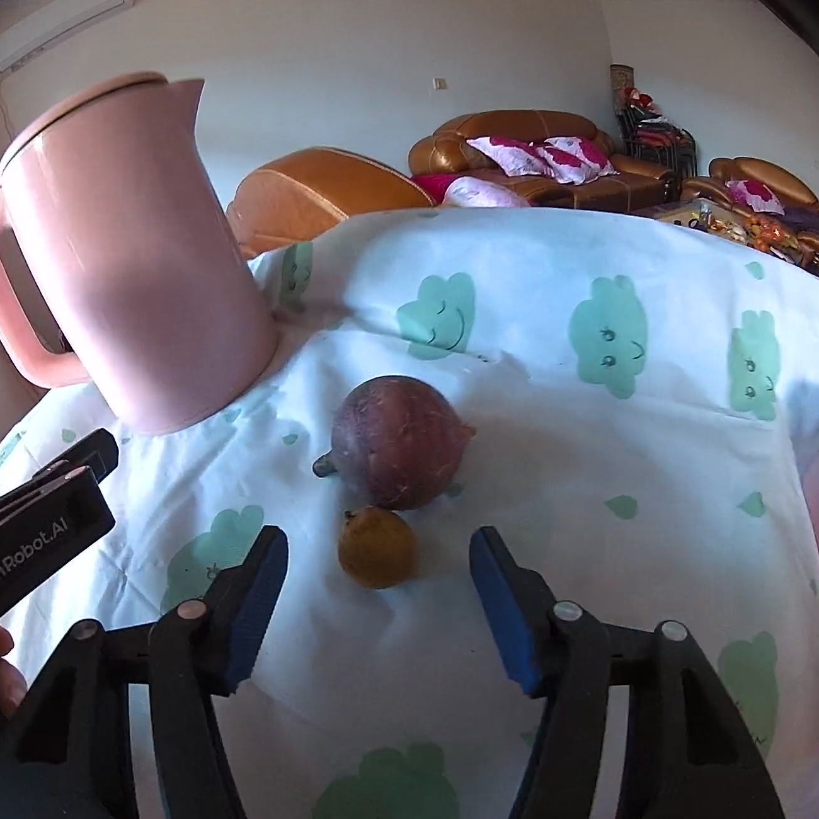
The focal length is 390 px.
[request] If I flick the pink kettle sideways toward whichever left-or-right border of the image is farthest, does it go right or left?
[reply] right
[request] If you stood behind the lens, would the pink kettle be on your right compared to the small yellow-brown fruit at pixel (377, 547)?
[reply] no
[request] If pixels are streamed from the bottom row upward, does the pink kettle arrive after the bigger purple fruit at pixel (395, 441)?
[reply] yes
